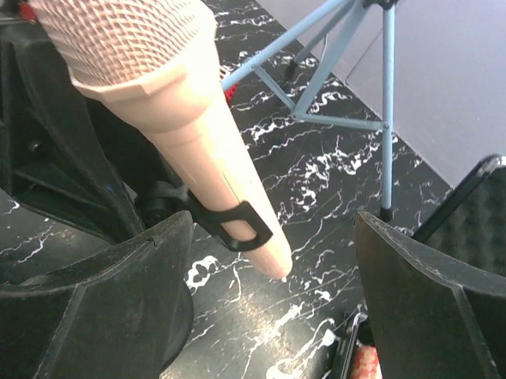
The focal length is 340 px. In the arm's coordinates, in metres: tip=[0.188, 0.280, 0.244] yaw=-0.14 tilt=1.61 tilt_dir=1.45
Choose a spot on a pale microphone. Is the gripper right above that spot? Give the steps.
Pale microphone: at (132, 31)
Going straight down, the gripper lands at: (181, 355)
Error right in the image ~ -0.067 m
Error up in the image ~ 0.009 m
Image right, in the arm's axes = (cos(yaw), sin(yaw)) = (cos(-0.14), sin(-0.14)) = (0.990, -0.140)
Image up, in the arm's axes = (-sin(yaw), cos(yaw)) = (0.140, 0.990)
Move = error right * image right + error up * image up = -0.067 * (0.990, -0.140) + 0.009 * (0.140, 0.990) = (-0.065, 0.018) m
New position = tip + move = (0.188, 0.280) + (-0.065, 0.018) = (0.123, 0.298) m
Distance to move = sqrt((-0.065)**2 + 0.018**2) = 0.067 m
Lined up (within 0.02 m)? 0.067 >= 0.02, so no
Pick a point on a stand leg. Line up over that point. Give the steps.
Stand leg: at (388, 211)
Going straight down, the gripper lands at: (181, 355)
Error right in the image ~ 0.267 m
Error up in the image ~ 0.224 m
Image right, in the arm's axes = (cos(yaw), sin(yaw)) = (cos(-0.14), sin(-0.14)) = (0.990, -0.140)
Image up, in the arm's axes = (-sin(yaw), cos(yaw)) = (0.140, 0.990)
Move = error right * image right + error up * image up = 0.267 * (0.990, -0.140) + 0.224 * (0.140, 0.990) = (0.296, 0.184) m
New position = tip + move = (0.188, 0.280) + (0.296, 0.184) = (0.484, 0.464) m
Distance to move = sqrt(0.296**2 + 0.184**2) = 0.349 m
Lined up before moving (within 0.02 m)? 0.349 >= 0.02, so no
